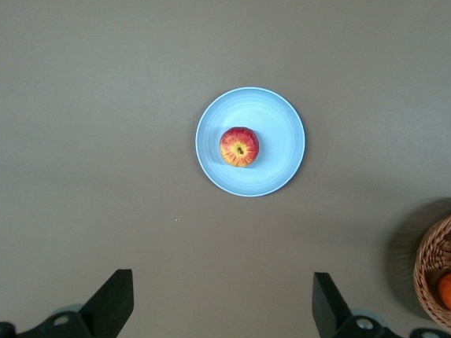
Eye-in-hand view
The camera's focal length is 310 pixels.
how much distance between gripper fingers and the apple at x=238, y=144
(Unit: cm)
Around 36.8 cm.
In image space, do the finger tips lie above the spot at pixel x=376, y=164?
No.
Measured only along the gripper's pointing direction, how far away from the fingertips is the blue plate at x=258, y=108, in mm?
Around 410 mm.
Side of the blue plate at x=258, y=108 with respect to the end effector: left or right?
Right.
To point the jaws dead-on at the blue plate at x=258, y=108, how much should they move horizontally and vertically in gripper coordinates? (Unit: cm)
3.9 cm right / 14.8 cm up.
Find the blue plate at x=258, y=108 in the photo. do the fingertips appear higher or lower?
Lower.
